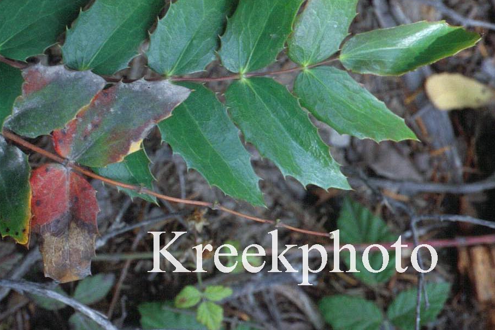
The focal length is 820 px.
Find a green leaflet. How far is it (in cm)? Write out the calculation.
Position in the image: (405, 47)
Opposite edges: (340, 58), (478, 35)
Span in pixels = √((478 − 340)² + (58 − 35)²) = 140 px
Real span ≈ 5.2 cm
Distance = focal length × real span ÷ span in pixels = 820 × 5.2 ÷ 140 = 30.5 cm
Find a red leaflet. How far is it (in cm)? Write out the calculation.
Position in the image: (65, 221)
Opposite edges: (54, 164), (72, 280)
Span in pixels = √((72 − 54)² + (280 − 164)²) = 117 px
Real span ≈ 4.3 cm
Distance = focal length × real span ÷ span in pixels = 820 × 4.3 ÷ 117 = 30.1 cm
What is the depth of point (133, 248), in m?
0.40
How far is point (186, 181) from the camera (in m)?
0.41
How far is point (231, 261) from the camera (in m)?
0.41
